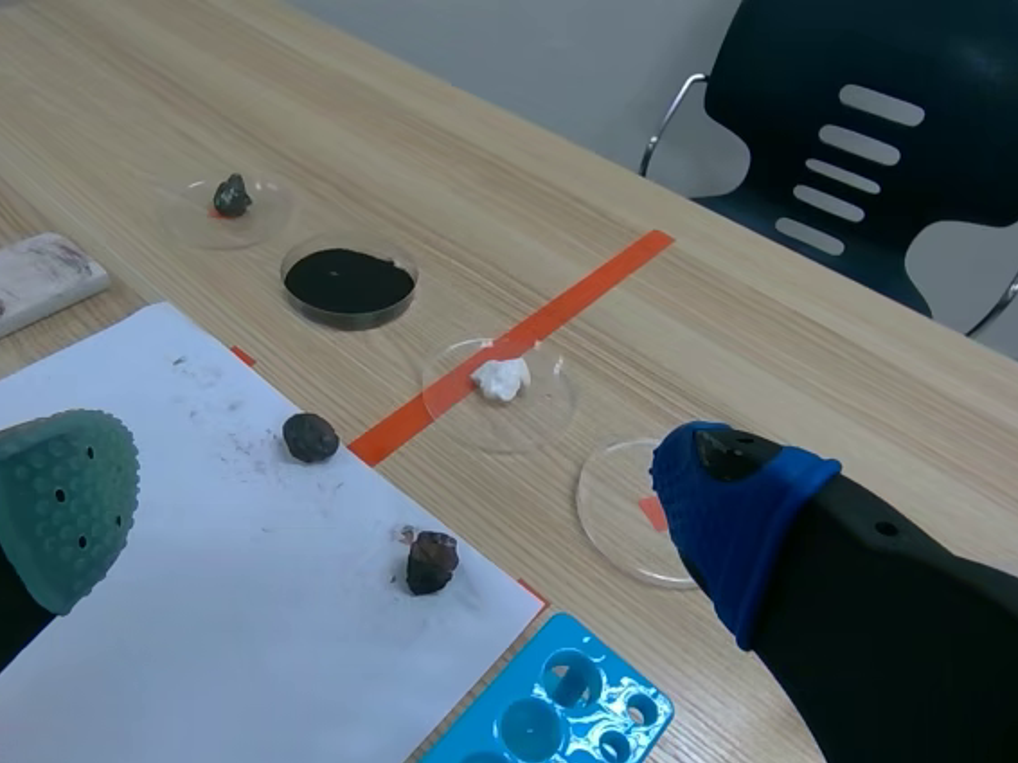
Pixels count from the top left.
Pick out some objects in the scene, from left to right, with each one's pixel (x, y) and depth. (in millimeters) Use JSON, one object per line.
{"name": "clear petri dish", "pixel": [187, 213], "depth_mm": 498}
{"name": "dark rock", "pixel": [231, 197], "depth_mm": 493}
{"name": "dark rock", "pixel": [308, 438], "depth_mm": 358}
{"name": "black powder dish", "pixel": [344, 281], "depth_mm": 461}
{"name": "dark rock", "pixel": [432, 560], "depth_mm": 316}
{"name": "white clay lump", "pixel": [497, 380], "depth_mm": 405}
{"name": "clear petri dish", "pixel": [542, 411], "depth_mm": 408}
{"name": "clear petri dish", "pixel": [619, 511], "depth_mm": 367}

